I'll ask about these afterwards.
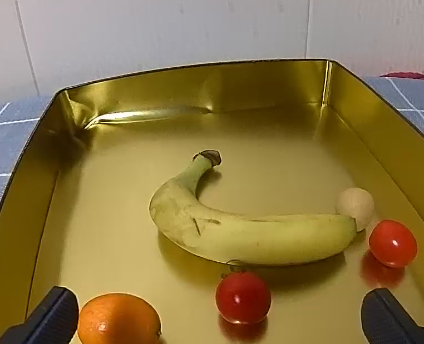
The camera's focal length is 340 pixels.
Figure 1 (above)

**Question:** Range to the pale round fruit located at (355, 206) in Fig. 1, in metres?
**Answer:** approx. 0.20 m

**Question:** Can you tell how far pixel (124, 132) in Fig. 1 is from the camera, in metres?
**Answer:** approx. 0.32 m

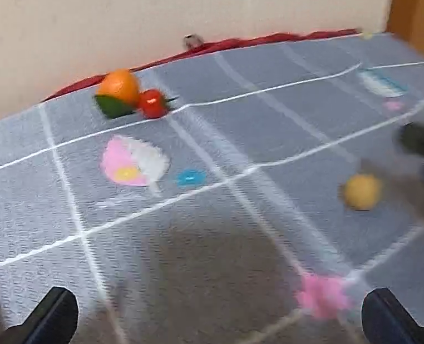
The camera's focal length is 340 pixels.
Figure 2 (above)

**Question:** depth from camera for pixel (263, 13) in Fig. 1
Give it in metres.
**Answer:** approx. 0.41 m

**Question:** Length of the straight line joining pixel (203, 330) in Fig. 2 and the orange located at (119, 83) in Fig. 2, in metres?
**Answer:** approx. 0.22 m

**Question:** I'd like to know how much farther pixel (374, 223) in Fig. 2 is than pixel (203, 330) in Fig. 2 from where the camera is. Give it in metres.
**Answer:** approx. 0.06 m

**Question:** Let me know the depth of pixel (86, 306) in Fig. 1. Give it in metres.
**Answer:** approx. 0.15 m

